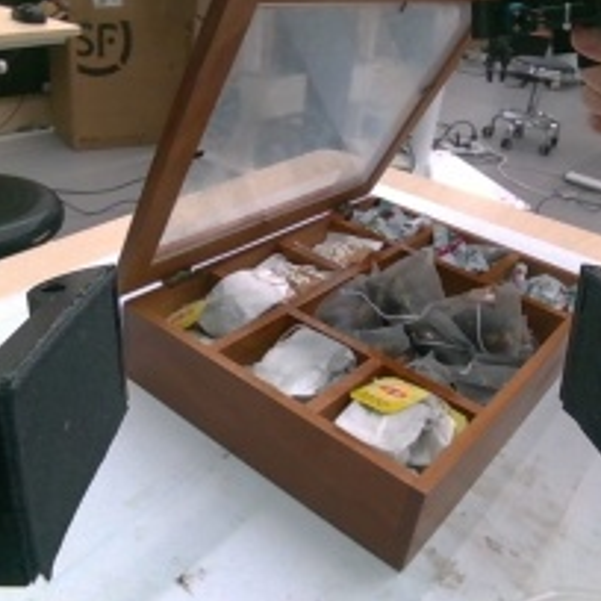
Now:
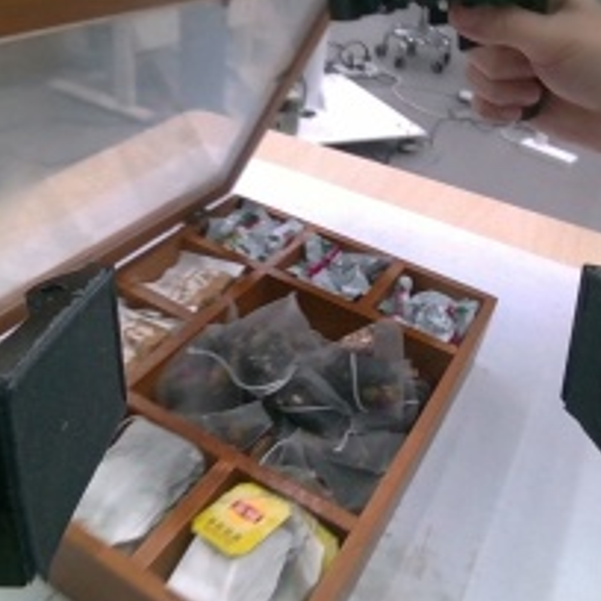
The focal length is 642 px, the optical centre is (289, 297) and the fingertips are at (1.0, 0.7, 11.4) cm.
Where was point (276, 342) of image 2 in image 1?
[413, 290]
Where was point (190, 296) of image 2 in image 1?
[339, 258]
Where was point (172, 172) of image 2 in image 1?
[324, 177]
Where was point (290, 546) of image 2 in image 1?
[428, 416]
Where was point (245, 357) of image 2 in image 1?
[388, 296]
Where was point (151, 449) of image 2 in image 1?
[317, 344]
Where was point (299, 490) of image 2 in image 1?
[434, 385]
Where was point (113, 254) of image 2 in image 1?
[280, 223]
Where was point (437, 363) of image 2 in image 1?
[548, 325]
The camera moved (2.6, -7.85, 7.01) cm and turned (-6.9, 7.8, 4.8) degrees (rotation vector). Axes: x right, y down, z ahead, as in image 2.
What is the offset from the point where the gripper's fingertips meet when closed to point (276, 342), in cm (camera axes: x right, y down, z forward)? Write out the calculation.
Match in image 1: (413, 290)
Lens distortion: small
Without the rotation = (413, 290) rotated by (6.9, -7.8, -4.8) degrees = (321, 206)
Parallax in y = 206 − 342 = -136 px
Pixels from centre = 206 − 297 = -91 px
Depth = (focal length × move down − pixels from centre × move ahead) ÷ parallax = (642 × (-7.85) − (-91) × 7.01) ÷ (-136) = (-5039.7 − (-637.91)) ÷ (-136) = -4401.79 ÷ (-136) = 32.4 cm
Right of the camera = (x − centre x) × depth ÷ focal length = (276 − 289) × 32.4 ÷ 642 = -0.7 cm
Down from the camera = (y − centre y) × depth ÷ focal length = (342 − 297) × 32.4 ÷ 642 = 2.3 cm
From the fingertips = (right, down, depth) − fingertips = (-0.7, 2.3, 32.4) − (1.0, 0.7, 11.4) = (-1.7, 1.6, 21.0) cm
Between the fingers? no
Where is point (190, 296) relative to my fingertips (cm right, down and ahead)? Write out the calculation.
Match in image 1: (339, 258)
Lens distortion: small
Without the rotation = (339, 258) rotated by (6.9, -7.8, -4.8) degrees = (245, 179)
Parallax in y = 179 − 296 = -117 px
Pixels from centre = 179 − 297 = -118 px
Depth = (focal length × move down − pixels from centre × move ahead) ÷ parallax = (642 × (-7.85) − (-118) × 7.01) ÷ (-117) = (-5039.7 − (-827.18)) ÷ (-117) = -4212.52 ÷ (-117) = 36.0 cm
Right of the camera = (x − centre x) × depth ÷ focal length = (190 − 289) × 36.0 ÷ 642 = -5.6 cm
Down from the camera = (y − centre y) × depth ÷ focal length = (296 − 297) × 36.0 ÷ 642 = -0.1 cm
From the fingertips = (right, down, depth) − fingertips = (-5.6, -0.1, 36.0) − (1.0, 0.7, 11.4) = (-6.6, -0.8, 24.6) cm
Between the fingers? no
